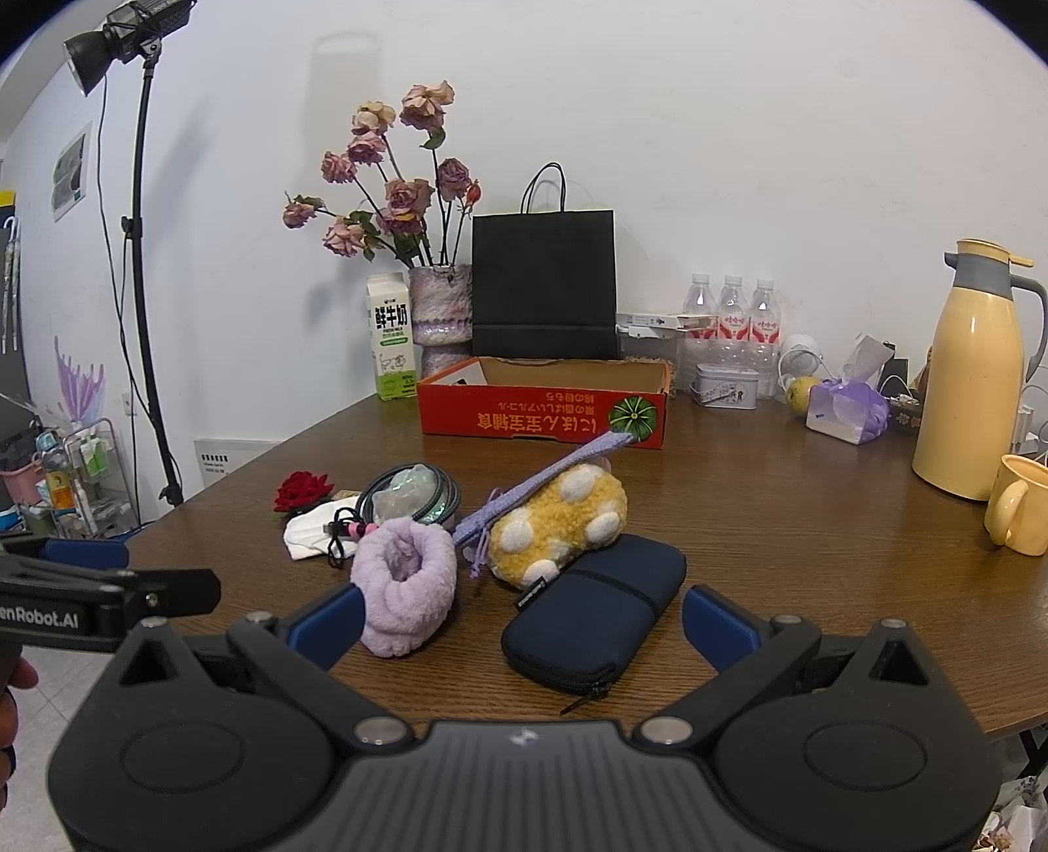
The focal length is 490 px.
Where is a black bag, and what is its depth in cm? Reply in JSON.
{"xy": [543, 271], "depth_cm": 78.3}
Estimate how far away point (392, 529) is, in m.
0.317
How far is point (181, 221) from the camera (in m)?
1.003
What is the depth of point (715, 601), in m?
0.115
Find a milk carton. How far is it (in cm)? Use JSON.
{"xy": [387, 291], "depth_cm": 81.5}
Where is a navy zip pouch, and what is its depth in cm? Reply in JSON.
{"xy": [576, 634], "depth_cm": 25.4}
